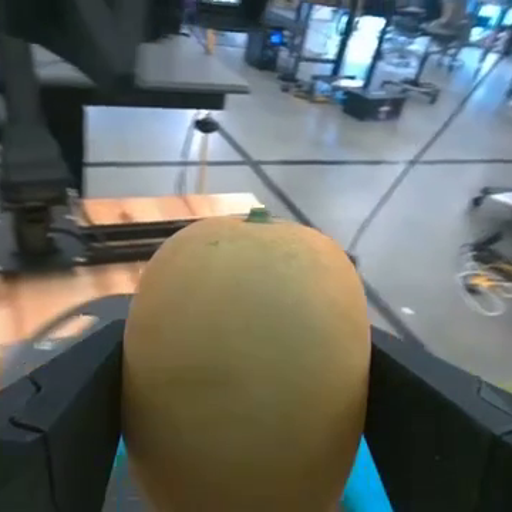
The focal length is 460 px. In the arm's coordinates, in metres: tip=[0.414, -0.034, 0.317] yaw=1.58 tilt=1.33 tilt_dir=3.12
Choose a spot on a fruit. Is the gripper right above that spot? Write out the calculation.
Fruit: pixel (246, 349)
Going straight down, the gripper lands at: (248, 336)
Error right in the picture ≈ -0.006 m
Error up in the picture ≈ -0.025 m
Picture right, in the arm's axes = (cos(yaw), sin(yaw)) = (cos(1.58), sin(1.58)) = (-0.009, 1.000)
Picture up, in the arm's axes = (-sin(yaw), cos(yaw)) = (-1.000, -0.009)
Move = error right × picture right + error up × picture up = -0.006 × (-0.009, 1.000) + (-0.025) × (-1.000, -0.009) = (0.025, -0.006) m
Target = tip + move = (0.414, -0.034) + (0.025, -0.006) = (0.439, -0.040) m
Distance to move = √(0.025² + (-0.006)²) = 0.026 m
Lined up (within 0.02 m)? 0.026 ≥ 0.02, so no
